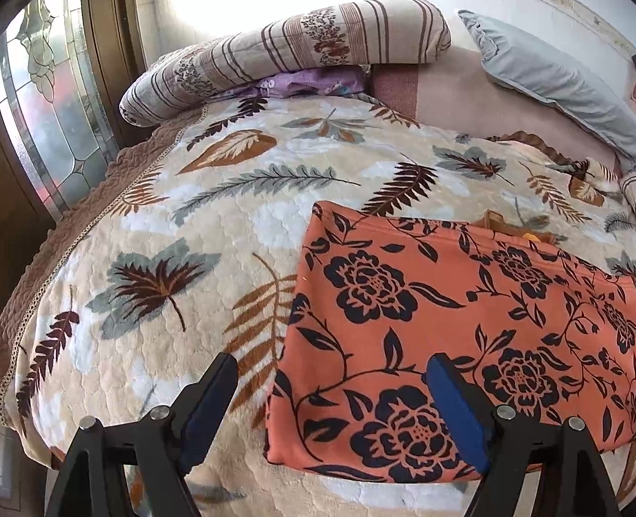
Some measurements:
Relative to the point at 284,425, how far back does the point at 367,320 sit? Answer: Something like 5.6 centimetres.
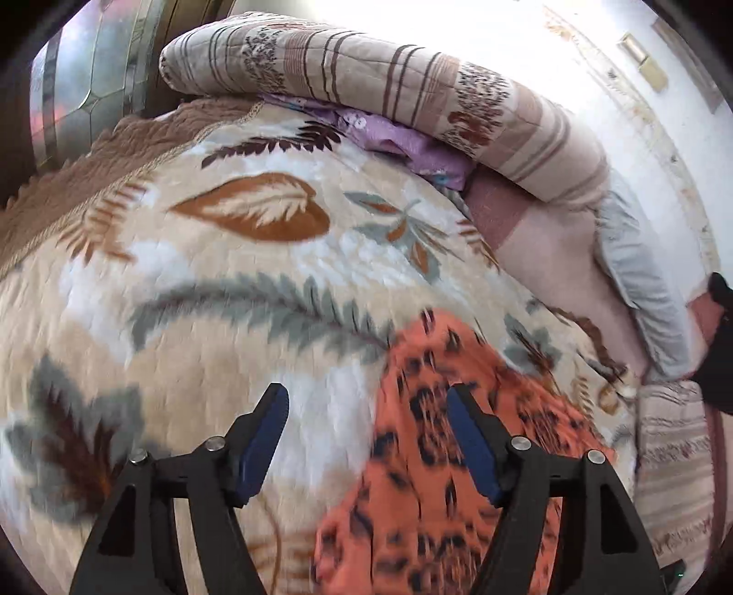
Relative to the point at 519,121, how far back does the point at 598,236 sit? Answer: Something like 13.8 centimetres.
